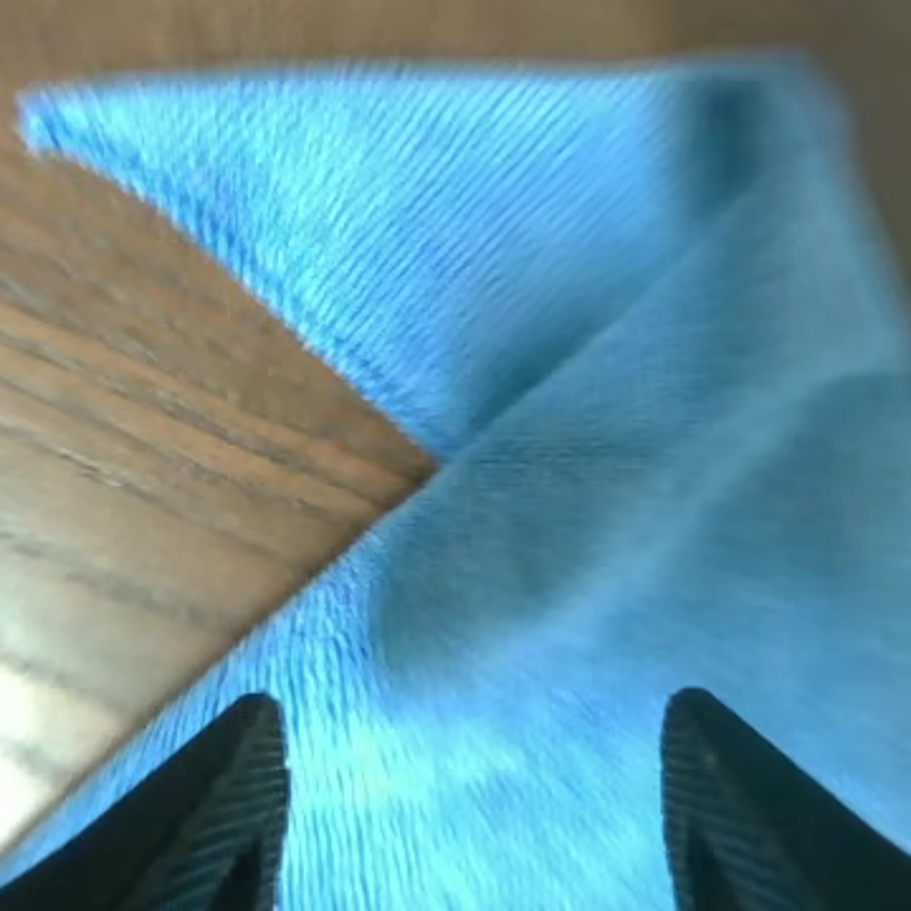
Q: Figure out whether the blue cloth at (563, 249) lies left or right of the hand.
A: Right!
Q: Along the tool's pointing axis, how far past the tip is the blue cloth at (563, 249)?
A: Approximately 83 mm.
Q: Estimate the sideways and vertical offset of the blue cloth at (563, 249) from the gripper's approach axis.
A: Right: 18 mm, then up: 42 mm.
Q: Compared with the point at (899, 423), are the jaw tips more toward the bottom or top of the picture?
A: Bottom.
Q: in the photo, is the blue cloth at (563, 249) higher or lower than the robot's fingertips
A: Higher.
